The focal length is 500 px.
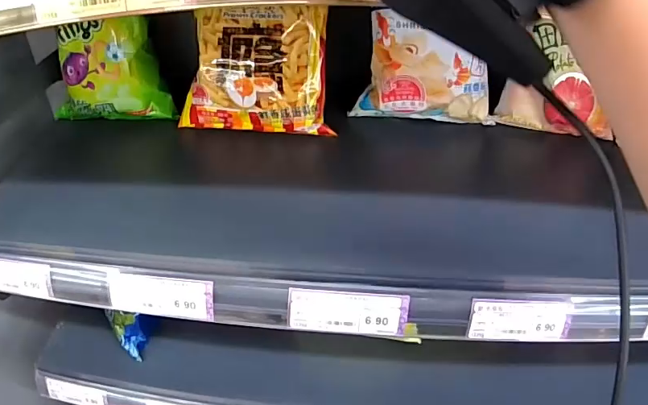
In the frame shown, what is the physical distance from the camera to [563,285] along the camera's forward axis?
421 mm

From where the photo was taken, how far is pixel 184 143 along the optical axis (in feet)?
1.986

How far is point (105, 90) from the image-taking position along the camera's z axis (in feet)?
1.866

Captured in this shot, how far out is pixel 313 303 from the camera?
40.6 centimetres

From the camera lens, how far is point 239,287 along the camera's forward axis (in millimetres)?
410

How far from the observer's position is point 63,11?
0.778 ft

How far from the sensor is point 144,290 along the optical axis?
16.31 inches

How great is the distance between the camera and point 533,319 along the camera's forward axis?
0.398 meters

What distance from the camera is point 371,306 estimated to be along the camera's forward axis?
0.405 meters
